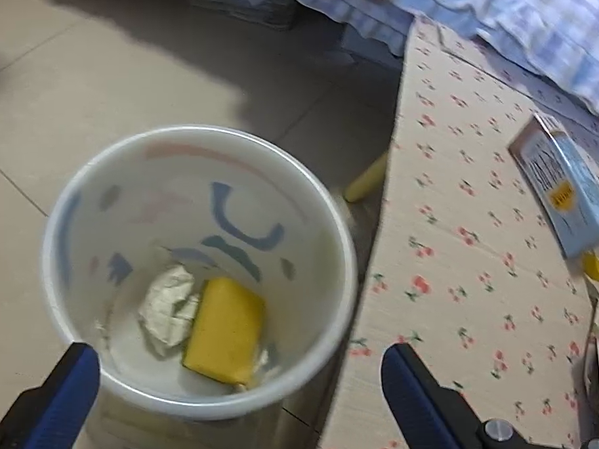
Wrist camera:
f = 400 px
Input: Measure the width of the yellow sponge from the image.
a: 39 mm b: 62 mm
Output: b: 62 mm
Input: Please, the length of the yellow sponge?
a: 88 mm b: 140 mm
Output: a: 88 mm
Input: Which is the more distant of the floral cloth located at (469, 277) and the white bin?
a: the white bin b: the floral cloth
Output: a: the white bin
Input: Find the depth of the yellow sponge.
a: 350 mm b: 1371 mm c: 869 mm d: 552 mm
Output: a: 350 mm
